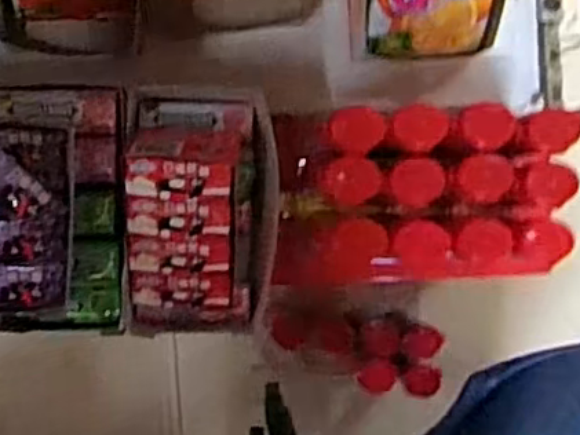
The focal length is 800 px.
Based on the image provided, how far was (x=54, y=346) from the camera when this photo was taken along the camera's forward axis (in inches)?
30.47

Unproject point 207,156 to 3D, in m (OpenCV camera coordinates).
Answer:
(-0.050, -0.037, 0.484)

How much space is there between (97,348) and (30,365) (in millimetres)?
66

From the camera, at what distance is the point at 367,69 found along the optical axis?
0.672 m

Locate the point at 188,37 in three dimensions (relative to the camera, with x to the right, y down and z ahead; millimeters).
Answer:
(-85, -150, 662)

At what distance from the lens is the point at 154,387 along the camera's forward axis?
784mm

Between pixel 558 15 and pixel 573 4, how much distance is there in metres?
0.014

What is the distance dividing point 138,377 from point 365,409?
225 mm

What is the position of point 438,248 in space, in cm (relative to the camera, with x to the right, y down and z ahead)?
(9.3, 2.0, 51.9)

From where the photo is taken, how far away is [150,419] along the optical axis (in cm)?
78.5

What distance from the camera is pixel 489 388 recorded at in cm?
58.3

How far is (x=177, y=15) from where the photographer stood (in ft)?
2.141

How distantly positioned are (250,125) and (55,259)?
16.8 centimetres

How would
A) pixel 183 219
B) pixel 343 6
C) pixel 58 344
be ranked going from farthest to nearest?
pixel 58 344, pixel 343 6, pixel 183 219

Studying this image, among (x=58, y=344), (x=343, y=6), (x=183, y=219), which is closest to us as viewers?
(x=183, y=219)

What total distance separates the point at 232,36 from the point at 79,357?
0.351 metres

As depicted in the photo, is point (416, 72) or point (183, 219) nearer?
point (183, 219)

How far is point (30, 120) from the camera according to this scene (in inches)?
19.13

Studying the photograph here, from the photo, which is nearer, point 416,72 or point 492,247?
point 492,247

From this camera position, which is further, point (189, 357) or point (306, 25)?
point (189, 357)

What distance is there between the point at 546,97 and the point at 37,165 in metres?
0.435

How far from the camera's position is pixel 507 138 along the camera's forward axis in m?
0.516

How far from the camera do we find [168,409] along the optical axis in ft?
2.573
